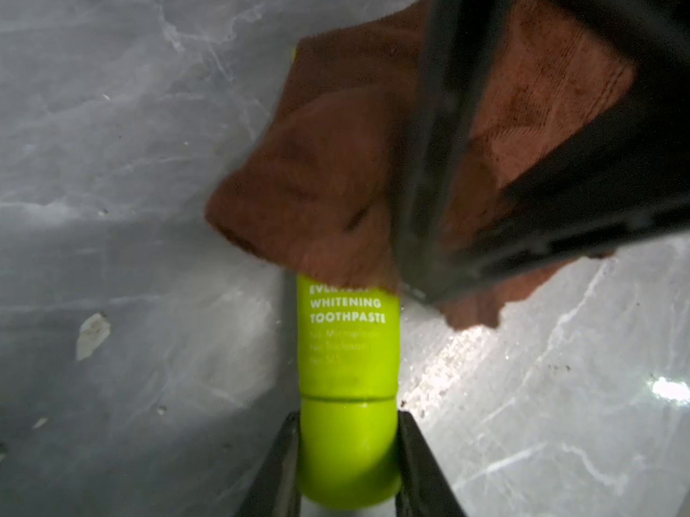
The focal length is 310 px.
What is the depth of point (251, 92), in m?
0.125
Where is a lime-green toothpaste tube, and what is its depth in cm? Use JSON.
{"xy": [349, 321], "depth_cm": 8.8}
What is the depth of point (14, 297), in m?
0.097
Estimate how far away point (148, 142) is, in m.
0.114
